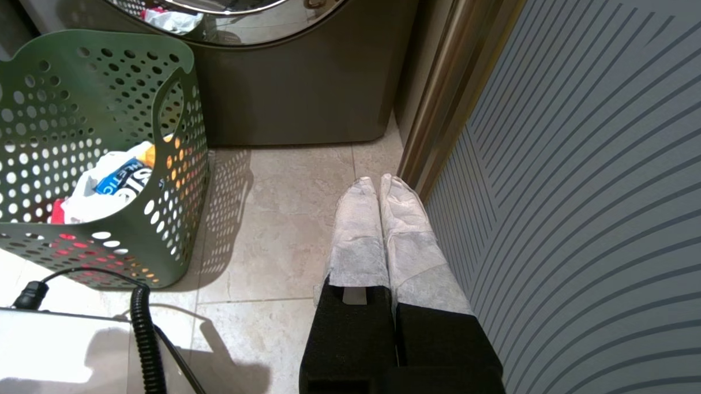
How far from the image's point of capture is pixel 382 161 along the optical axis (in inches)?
36.88

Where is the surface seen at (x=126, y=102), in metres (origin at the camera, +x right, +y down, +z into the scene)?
(-0.456, -0.191, 0.743)

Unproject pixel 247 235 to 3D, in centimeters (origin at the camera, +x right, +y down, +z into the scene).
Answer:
(-22.0, 8.1, 78.5)

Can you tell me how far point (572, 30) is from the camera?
0.25 metres

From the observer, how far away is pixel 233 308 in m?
0.69

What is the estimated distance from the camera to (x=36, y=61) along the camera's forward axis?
0.61 m

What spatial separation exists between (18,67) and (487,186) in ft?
2.39

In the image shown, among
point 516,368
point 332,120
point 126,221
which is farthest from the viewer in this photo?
point 332,120

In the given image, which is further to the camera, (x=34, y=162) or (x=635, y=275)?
(x=34, y=162)

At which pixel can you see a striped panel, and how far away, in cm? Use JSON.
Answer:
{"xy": [582, 167], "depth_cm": 23.8}

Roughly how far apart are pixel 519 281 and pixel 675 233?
13.8 centimetres

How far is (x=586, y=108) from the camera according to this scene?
0.770ft

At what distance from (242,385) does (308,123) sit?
1.804 feet

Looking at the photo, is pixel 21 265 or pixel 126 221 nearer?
pixel 126 221

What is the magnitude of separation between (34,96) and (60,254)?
0.977 ft

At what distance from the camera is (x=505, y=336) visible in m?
0.33

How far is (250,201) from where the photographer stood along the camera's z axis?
834 mm

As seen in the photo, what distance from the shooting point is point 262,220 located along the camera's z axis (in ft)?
2.66
